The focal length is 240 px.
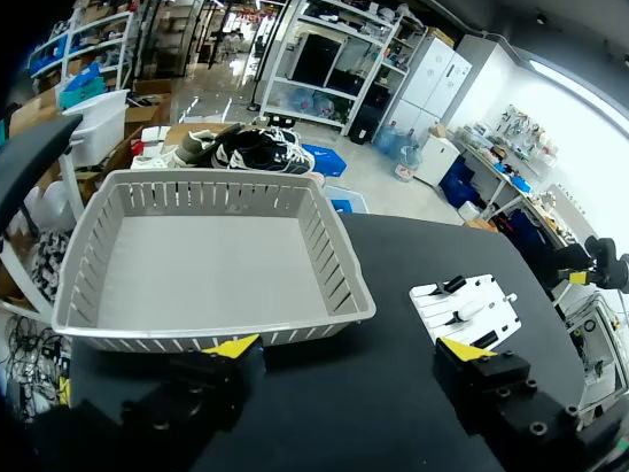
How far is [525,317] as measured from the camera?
41.3 cm

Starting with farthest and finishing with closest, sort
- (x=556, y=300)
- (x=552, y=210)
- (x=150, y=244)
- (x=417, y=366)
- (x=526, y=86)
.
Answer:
1. (x=526, y=86)
2. (x=552, y=210)
3. (x=556, y=300)
4. (x=150, y=244)
5. (x=417, y=366)

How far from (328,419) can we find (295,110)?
3253 mm

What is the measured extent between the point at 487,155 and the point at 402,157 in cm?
128.5

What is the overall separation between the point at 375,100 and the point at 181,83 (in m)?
3.447

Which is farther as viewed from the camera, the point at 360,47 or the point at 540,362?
the point at 360,47

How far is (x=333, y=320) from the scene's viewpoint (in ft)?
0.717

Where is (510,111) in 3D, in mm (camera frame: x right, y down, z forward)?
(2841, -1988, 2408)

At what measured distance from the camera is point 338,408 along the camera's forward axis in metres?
0.215

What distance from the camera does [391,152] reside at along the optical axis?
2.995 m

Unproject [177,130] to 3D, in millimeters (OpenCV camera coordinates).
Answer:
(-712, -533, 1002)

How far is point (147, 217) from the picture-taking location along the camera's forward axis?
322 mm

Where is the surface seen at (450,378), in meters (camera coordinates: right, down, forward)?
(0.051, 0.056, 0.072)

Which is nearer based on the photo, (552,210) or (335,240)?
(335,240)

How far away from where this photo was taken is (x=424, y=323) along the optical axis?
0.331 m

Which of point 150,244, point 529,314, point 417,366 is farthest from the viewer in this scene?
point 529,314

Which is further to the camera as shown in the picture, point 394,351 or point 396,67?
point 396,67

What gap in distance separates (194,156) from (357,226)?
44.8cm

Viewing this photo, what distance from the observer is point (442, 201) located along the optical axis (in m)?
2.665

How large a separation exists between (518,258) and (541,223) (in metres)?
2.213

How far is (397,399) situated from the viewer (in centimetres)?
23.5

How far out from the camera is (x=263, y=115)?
2.764m

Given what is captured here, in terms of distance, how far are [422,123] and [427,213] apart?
66.20 inches
